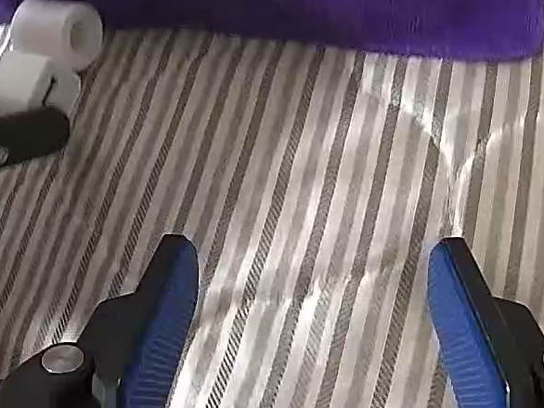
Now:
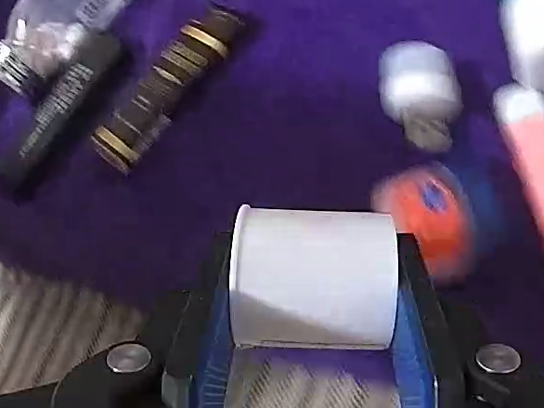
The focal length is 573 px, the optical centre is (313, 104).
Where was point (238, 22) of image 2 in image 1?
out of view
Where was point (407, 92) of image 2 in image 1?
out of view
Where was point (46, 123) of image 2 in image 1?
out of view
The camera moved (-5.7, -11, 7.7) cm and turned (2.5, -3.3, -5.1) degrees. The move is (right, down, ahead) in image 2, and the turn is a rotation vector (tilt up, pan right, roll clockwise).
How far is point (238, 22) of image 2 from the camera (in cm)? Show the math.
In image 1: out of view, so can't triangulate
Depth by eye: about 23.3 cm
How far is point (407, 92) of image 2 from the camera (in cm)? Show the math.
In image 1: out of view, so can't triangulate
Depth by eye: about 18.5 cm
